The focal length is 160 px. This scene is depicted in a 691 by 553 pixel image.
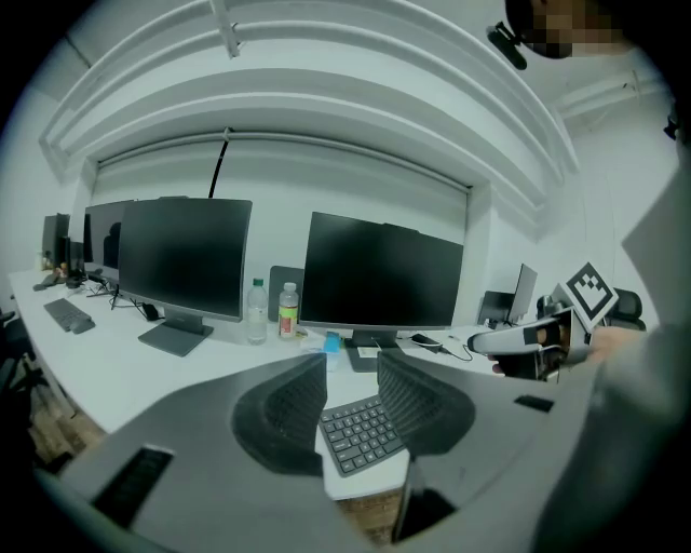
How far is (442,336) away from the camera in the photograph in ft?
2.437

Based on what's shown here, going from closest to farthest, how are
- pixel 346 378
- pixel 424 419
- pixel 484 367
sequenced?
pixel 424 419, pixel 346 378, pixel 484 367

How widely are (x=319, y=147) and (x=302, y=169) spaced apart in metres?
0.176

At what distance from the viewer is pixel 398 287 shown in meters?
0.486

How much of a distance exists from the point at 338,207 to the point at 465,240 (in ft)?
3.218

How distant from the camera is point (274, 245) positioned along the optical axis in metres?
0.846

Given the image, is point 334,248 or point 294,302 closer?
point 334,248

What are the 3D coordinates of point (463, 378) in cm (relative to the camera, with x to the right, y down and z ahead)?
(5.5, 5.0, 6.2)

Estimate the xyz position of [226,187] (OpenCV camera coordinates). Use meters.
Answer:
(-0.719, -0.512, 0.748)

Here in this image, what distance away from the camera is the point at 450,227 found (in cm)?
105.6

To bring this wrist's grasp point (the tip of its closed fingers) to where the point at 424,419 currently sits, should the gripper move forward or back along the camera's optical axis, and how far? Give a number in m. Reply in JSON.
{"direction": "back", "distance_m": 0.049}

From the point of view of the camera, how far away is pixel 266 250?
83.9 centimetres

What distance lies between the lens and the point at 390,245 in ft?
1.542

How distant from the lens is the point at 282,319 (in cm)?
51.6

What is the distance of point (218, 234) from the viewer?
34.6 centimetres

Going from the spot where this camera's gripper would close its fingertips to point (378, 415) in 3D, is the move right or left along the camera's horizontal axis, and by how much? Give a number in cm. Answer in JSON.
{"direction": "right", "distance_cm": 5.0}

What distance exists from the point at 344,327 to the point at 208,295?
0.389m

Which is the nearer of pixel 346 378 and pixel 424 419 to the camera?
pixel 424 419

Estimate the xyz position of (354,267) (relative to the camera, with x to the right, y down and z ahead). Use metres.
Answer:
(0.014, -0.022, 0.455)

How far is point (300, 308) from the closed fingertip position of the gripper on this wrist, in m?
0.359

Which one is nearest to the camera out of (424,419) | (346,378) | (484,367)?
(424,419)

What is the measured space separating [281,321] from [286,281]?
16.3 cm

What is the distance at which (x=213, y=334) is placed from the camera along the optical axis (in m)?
0.454

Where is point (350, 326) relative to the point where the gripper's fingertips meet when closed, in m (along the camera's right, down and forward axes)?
(-0.006, 0.098, 0.355)

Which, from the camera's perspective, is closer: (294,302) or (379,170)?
(294,302)

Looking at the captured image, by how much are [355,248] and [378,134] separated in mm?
784

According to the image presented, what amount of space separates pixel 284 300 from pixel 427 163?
1.180 metres
